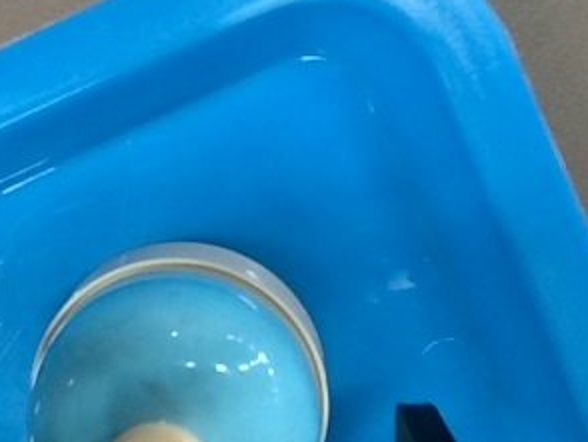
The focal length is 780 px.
**Question:** Tell me how far into the scene the surface at 59,365 sits, measured from the camera.
A: 0.15 meters
B: 0.23 meters
**Answer:** A

**Question:** Tell me how far into the scene the surface at 331,55 sits, measured from the camera.
A: 0.10 meters
B: 0.16 meters
**Answer:** B

**Question:** Tell me how far into the scene the surface at 229,51 sits, measured from the camera.
A: 0.31 meters
B: 0.15 meters
C: 0.07 meters
D: 0.03 meters
**Answer:** B

**Question:** Tell me how far into the scene the surface at 495,375 sits, measured from the camera.
A: 0.28 meters
B: 0.43 meters
C: 0.18 meters
**Answer:** C

